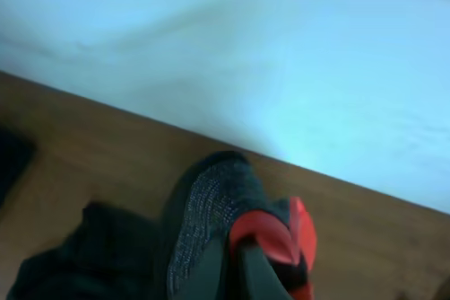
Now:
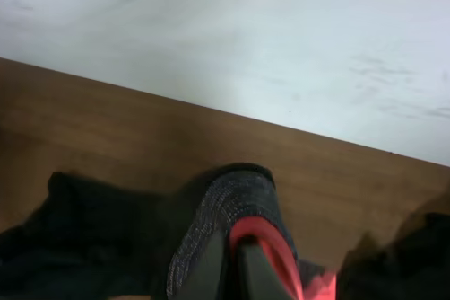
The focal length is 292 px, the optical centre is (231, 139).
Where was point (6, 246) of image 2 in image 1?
[39, 270]
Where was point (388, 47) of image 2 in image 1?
[432, 107]
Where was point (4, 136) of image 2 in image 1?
[48, 161]
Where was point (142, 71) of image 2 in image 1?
[182, 109]
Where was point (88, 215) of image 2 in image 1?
[118, 245]
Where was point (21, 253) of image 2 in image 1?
[51, 279]
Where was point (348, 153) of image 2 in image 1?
[382, 204]
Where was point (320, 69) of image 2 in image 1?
[359, 122]
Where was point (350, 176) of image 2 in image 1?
[383, 229]
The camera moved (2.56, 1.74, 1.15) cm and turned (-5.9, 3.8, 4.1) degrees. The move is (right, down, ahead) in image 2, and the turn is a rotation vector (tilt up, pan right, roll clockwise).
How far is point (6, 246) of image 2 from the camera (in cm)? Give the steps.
Match in image 1: (39, 270)
Lens distortion: small
Corrected for the turn = (39, 270) rotated by (5.9, -3.8, -4.1) degrees = (28, 254)
Disparity in x = 28 - 6 = 22 px
Pixels from centre = 28 - 231 = -203 px
Depth = (focal length × move right - pixels from centre × move ahead) / disparity = (292 × 2.56 - (-203) × 1.15) / 22 = (747.52 - (-233.45)) / 22 = 980.97 / 22 = 44.6 cm
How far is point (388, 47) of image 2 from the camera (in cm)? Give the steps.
Match in image 1: (432, 107)
Lens distortion: small
Corrected for the turn = (432, 107) rotated by (5.9, -3.8, -4.1) degrees = (404, 65)
Disparity in y = 65 - 47 = 18 px
Pixels from centre = 65 - 139 = -74 px
Depth = (focal length × move down - pixels from centre × move ahead) / disparity = (292 × 1.74 - (-74) × 1.15) / 18 = (508.08 - (-85.1)) / 18 = 593.18 / 18 = 33.0 cm
